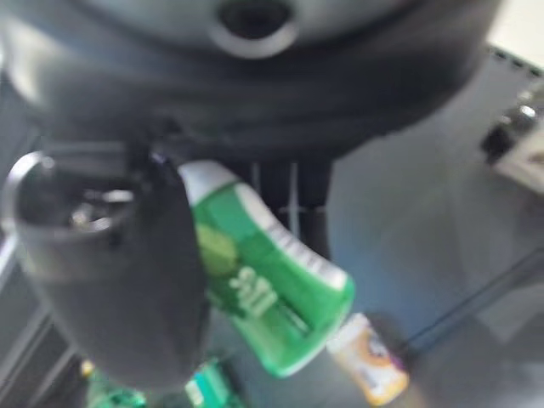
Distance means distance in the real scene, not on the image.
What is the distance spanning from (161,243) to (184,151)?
0.086 feet

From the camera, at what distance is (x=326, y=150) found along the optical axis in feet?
0.242

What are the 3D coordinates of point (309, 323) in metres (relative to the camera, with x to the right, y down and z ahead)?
(0.012, 0.034, 0.078)

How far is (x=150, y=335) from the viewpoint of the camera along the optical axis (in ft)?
0.219

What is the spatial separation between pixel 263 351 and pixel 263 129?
0.066 m

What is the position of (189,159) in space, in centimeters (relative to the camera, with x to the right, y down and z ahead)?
(-2.4, -1.6, 7.6)

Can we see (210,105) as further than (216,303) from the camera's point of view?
No

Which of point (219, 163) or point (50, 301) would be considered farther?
point (219, 163)

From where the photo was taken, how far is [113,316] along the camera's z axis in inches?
2.44

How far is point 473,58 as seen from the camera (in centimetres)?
6.1

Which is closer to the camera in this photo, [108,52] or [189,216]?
[108,52]

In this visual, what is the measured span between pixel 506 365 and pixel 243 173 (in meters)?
0.248

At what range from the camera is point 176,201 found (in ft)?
0.210

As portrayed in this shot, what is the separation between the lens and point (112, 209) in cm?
5.8

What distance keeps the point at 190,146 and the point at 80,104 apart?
0.024 metres

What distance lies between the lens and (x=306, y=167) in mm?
103

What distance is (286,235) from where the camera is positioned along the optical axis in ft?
0.281

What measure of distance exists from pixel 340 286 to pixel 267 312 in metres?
0.025

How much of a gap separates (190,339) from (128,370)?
0.65 inches

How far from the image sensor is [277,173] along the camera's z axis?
0.359ft

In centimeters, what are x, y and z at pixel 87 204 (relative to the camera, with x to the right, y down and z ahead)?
(-4.2, -0.2, 5.8)
